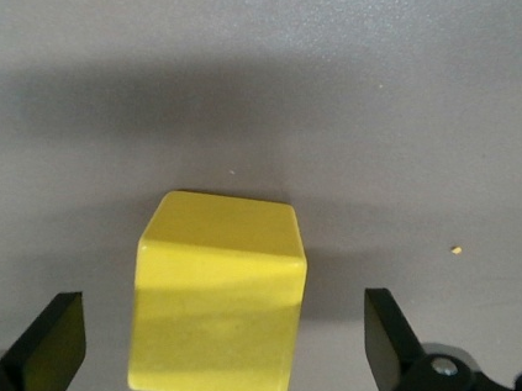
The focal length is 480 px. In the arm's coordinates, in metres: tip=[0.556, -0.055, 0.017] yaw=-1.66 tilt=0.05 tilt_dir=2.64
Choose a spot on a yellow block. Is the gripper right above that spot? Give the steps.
Yellow block: at (221, 268)
Spot straight below the gripper: (224, 299)
Gap right in the picture ≈ 0.001 m
Gap up in the picture ≈ 0.023 m
Picture right, in the arm's axes = (cos(yaw), sin(yaw)) = (cos(-1.66), sin(-1.66)) = (-0.089, -0.996)
Picture up, in the arm's axes = (-sin(yaw), cos(yaw)) = (0.996, -0.089)
Move = gap right * picture right + gap up * picture up = 0.001 * (-0.089, -0.996) + 0.023 * (0.996, -0.089) = (0.023, -0.003) m
New position = tip + move = (0.556, -0.055) + (0.023, -0.003) = (0.579, -0.058) m
Length of the move = sqrt(0.023^2 + (-0.003)^2) = 0.023 m
Lined up (within 0.02 m)? 0.023 >= 0.02, so no
